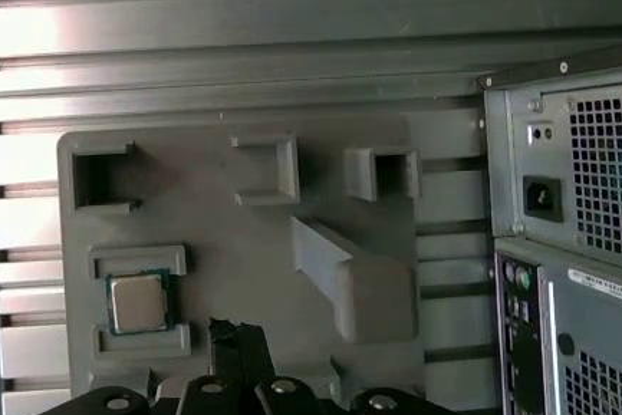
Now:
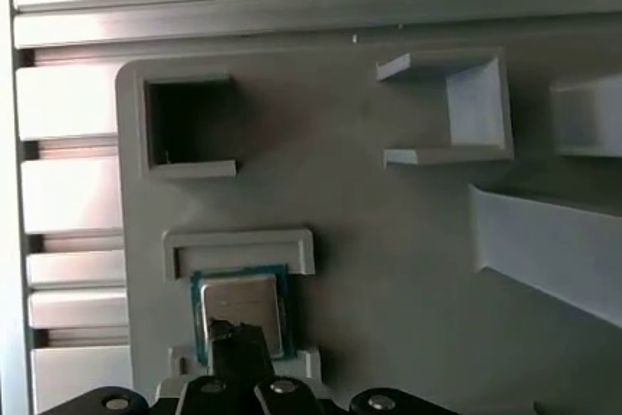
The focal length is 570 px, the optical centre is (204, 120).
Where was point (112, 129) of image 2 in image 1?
[55, 178]
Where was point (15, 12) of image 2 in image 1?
out of view
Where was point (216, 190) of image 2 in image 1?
[121, 220]
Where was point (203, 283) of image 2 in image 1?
[113, 281]
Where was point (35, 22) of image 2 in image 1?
[1, 104]
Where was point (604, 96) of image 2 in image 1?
[362, 162]
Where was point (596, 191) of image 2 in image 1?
[372, 219]
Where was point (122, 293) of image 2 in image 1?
[61, 289]
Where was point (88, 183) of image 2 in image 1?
[38, 213]
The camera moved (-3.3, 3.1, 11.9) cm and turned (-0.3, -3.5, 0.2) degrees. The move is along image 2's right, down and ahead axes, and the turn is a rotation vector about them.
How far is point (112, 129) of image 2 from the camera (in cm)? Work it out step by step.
In image 1: (55, 178)
Lens distortion: small
Without the rotation = (55, 178) rotated by (0.3, 3.5, -0.2) degrees = (92, 175)
Disparity in y = 175 − 129 = 46 px
Pixels from centre = 175 − 120 = 55 px
Depth = (focal length × move down − pixels from centre × move ahead) ÷ disparity = (570 × 3.1 − 55 × 11.9) ÷ 46 = (1767 − 654.5) ÷ 46 = 1112.5 ÷ 46 = 24.2 cm
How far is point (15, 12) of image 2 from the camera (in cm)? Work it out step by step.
In image 1: out of view, so can't triangulate
Depth by eye ≈ 24.9 cm
